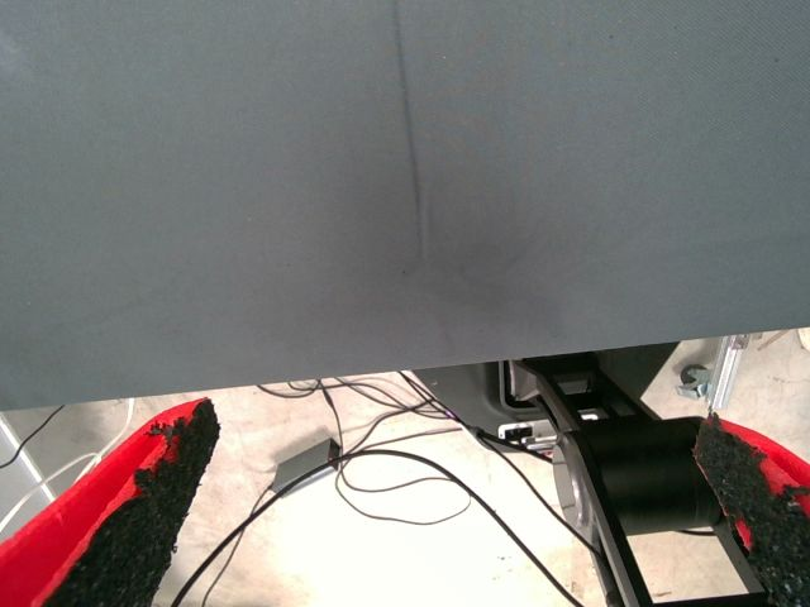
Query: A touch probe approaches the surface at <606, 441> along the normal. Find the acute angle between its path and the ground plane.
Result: 1 degree
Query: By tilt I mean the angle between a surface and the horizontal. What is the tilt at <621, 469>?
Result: 57 degrees
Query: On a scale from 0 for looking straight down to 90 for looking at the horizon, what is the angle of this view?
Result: 29 degrees
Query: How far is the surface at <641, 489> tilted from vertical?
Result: 57 degrees
